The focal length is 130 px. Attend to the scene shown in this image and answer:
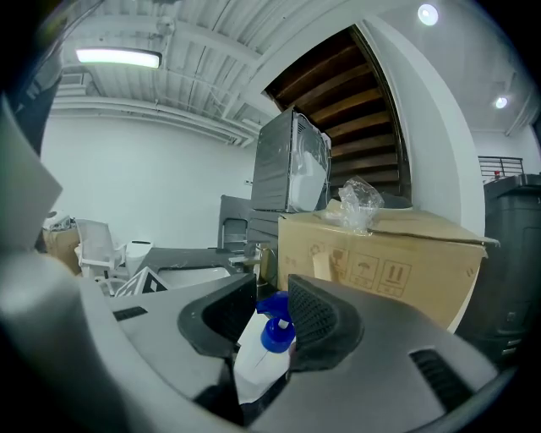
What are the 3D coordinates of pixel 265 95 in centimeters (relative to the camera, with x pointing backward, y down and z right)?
(-139.7, -162.5, -7.8)

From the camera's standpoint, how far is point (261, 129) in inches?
47.24

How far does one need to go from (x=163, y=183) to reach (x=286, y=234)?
2.417 meters

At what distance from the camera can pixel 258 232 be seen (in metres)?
1.054

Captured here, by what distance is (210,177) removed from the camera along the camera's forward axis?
2.317 m

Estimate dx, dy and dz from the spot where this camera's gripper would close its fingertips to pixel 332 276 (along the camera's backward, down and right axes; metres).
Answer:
(-0.154, 0.093, 0.147)

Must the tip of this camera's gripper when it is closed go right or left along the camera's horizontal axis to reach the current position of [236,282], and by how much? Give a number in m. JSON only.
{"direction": "left", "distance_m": 0.019}

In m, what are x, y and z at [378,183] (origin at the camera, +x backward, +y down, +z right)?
(-1.603, -0.461, 1.629)

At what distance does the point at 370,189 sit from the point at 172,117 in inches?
107.25

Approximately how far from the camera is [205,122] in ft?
5.883

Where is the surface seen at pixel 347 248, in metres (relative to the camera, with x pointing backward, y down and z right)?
(-0.243, 0.074, 0.159)

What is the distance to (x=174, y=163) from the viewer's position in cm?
189.1

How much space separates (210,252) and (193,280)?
1.070 feet

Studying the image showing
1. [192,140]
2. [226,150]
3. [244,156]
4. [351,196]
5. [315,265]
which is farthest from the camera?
[244,156]

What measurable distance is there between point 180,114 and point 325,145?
2.237 metres

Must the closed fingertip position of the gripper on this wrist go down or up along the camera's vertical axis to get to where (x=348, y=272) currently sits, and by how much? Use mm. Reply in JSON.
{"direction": "down", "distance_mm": 75}

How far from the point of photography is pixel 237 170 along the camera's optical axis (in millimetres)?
2663

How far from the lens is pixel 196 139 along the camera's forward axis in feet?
6.897

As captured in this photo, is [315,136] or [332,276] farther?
[315,136]

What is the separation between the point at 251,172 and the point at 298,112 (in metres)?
2.100

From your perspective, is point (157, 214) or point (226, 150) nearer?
point (157, 214)

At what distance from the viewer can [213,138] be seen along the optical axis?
91.03 inches

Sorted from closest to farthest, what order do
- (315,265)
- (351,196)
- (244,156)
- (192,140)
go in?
(315,265) → (351,196) → (192,140) → (244,156)

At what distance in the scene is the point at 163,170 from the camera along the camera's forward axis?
1.782 m

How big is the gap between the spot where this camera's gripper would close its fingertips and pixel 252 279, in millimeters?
14

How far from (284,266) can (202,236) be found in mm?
2235

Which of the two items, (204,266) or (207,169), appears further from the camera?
(207,169)
